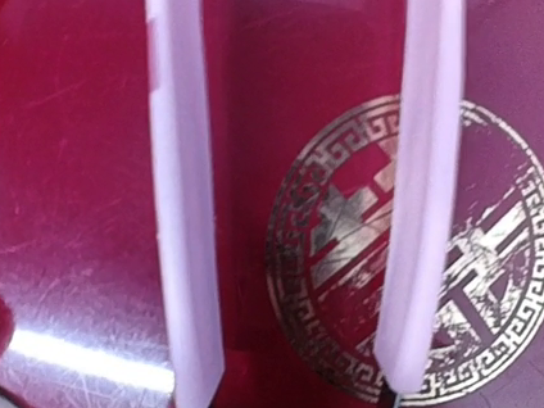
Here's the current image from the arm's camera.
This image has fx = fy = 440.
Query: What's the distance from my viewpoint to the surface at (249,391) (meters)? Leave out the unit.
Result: 0.090
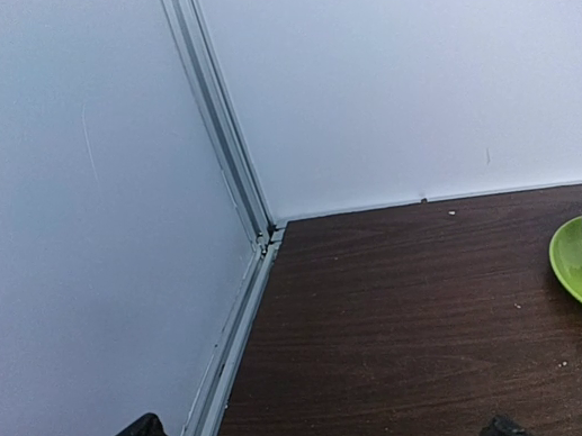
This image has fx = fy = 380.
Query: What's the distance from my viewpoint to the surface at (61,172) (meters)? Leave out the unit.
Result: 0.216
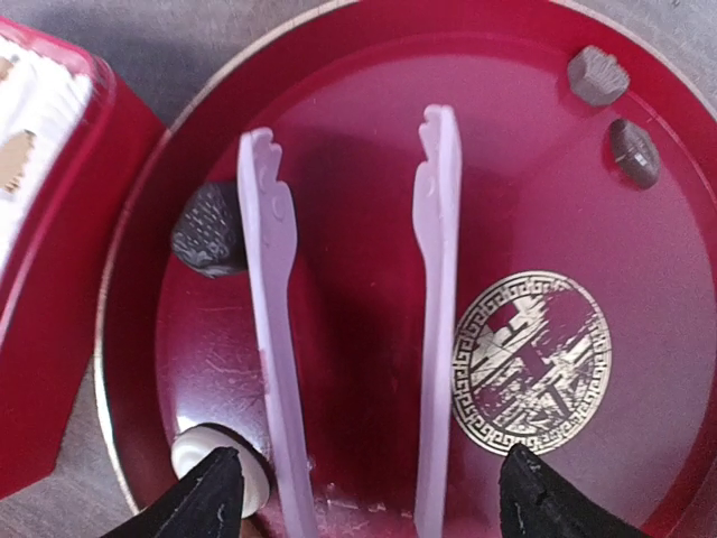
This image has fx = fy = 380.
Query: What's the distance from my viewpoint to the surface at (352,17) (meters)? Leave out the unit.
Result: 0.120
